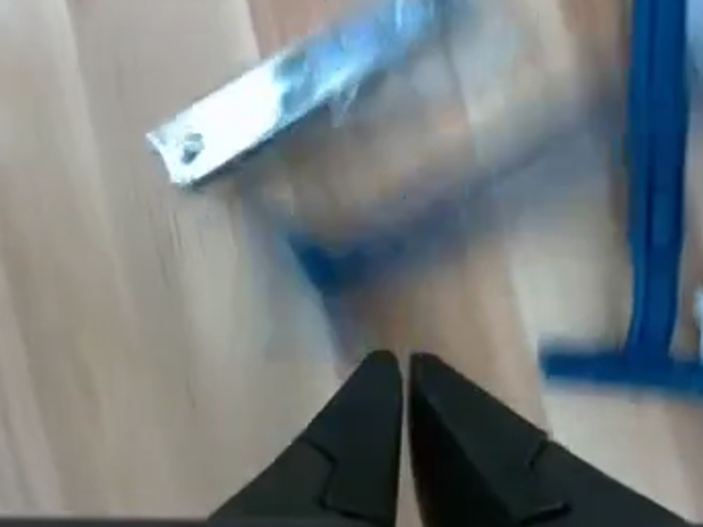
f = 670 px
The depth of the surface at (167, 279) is 6.2 inches.
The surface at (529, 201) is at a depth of 6.0 inches.
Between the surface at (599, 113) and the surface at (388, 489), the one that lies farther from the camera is the surface at (599, 113).
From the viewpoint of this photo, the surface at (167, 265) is 6.2 inches away.
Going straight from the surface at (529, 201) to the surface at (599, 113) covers 1.0 inches.
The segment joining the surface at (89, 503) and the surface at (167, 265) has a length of 2.3 inches.
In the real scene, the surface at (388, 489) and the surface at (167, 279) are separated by 4.2 inches, point to point.
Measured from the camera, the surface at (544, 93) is 6.1 inches away.
